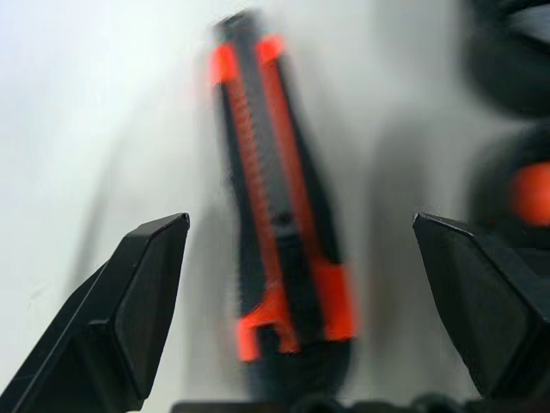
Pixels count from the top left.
Estimate depth: the point at (302, 321).
Approximately 93 millimetres
Distance between the point at (240, 194) and the point at (293, 254) please
Approximately 26 millimetres
Between the point at (115, 329) and the point at (302, 321), what's the distance?
Approximately 50 millimetres
what's the real distance the point at (266, 163) to the point at (294, 326)
Approximately 51 millimetres
Which has the larger depth value, the point at (293, 254) or the point at (115, 329)?
The point at (293, 254)
Which is farther from the spot the photo was taken from, the point at (294, 326) or the point at (229, 32)?
The point at (229, 32)
